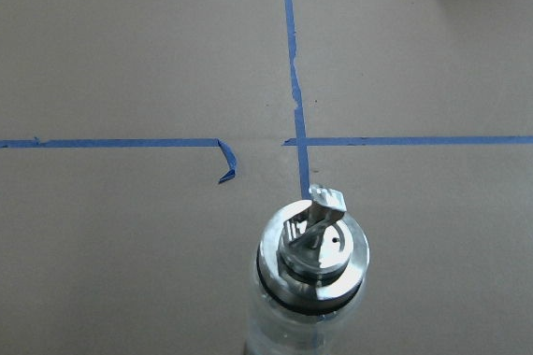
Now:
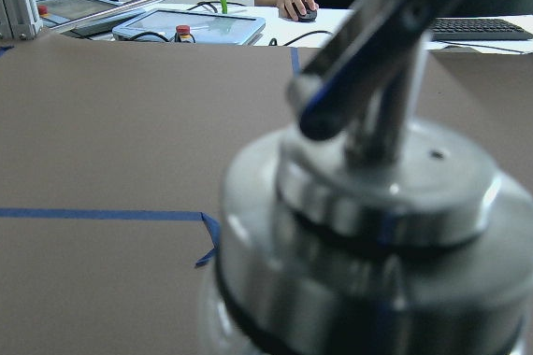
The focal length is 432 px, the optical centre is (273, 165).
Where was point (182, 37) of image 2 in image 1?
out of view
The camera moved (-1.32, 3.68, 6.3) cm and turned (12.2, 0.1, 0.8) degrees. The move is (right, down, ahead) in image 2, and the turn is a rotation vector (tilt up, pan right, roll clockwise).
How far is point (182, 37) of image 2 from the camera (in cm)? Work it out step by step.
In image 1: out of view, so can't triangulate
Depth by eye: about 86.4 cm
